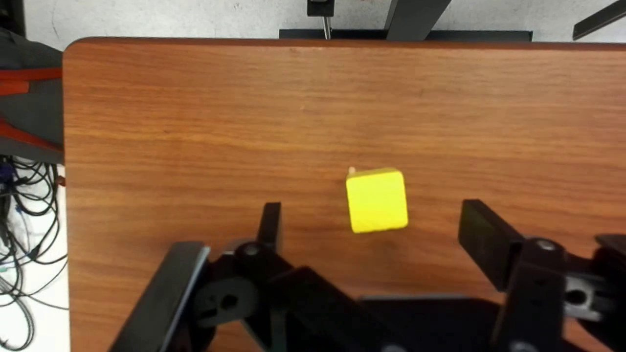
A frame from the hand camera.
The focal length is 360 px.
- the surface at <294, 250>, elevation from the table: 0.0 cm.
